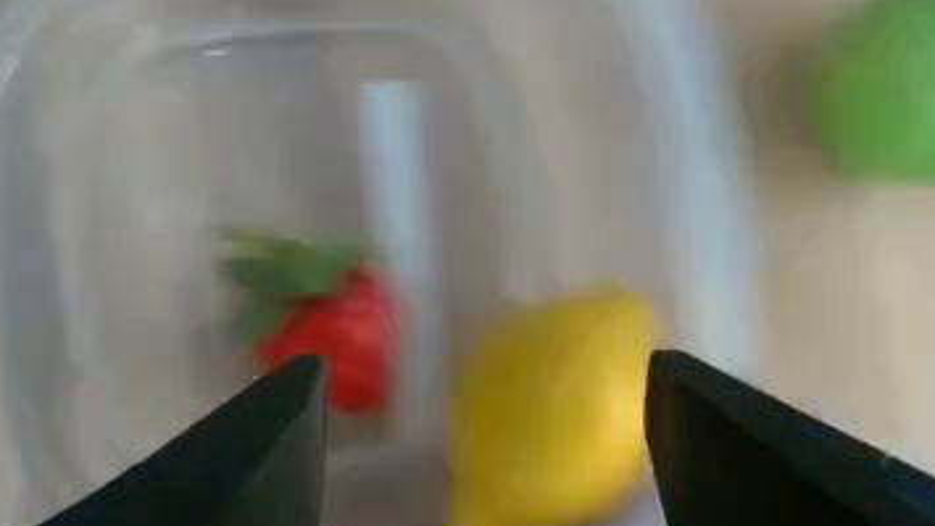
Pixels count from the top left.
Panning which way, right or left, would bring the strawberry at pixel 325,335 through the centre of the view before it exits?
Options: left | right
Answer:
left
If the yellow lemon at pixel 546,411 is nudged a bit to the left in the camera view, does the horizontal gap between it and the tupperware at pixel 269,216 shrink?
Options: no | yes
Answer:
yes
For someone facing the camera, would it be right to tell them the yellow lemon at pixel 546,411 is on their left compared to the strawberry at pixel 325,335?
Options: no | yes
Answer:
yes
